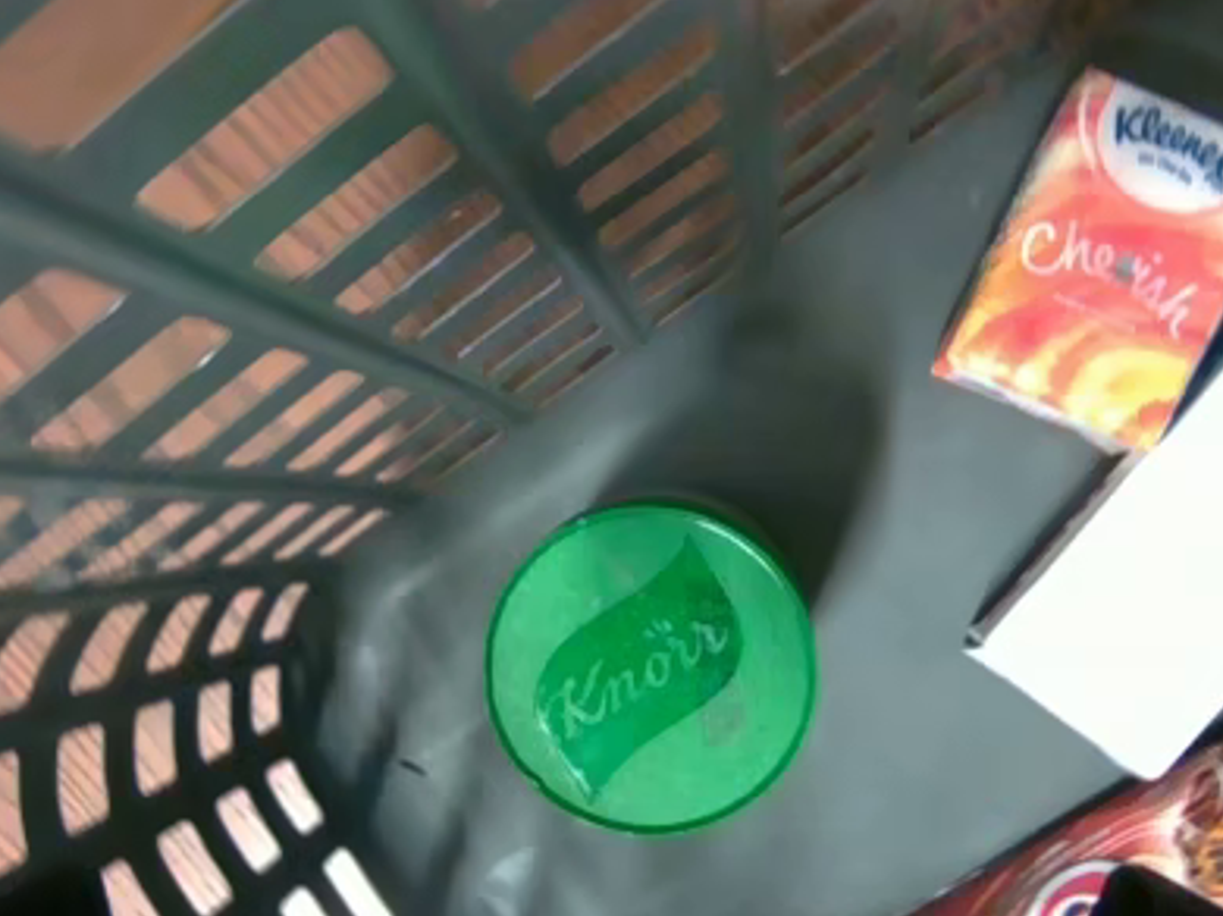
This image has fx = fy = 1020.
> Does the orange packet come in narrower than 7 centimetres? Yes or no?
Yes.
> Toward which side of the image, left or right, must the orange packet move to be horizontally centred?
Left.
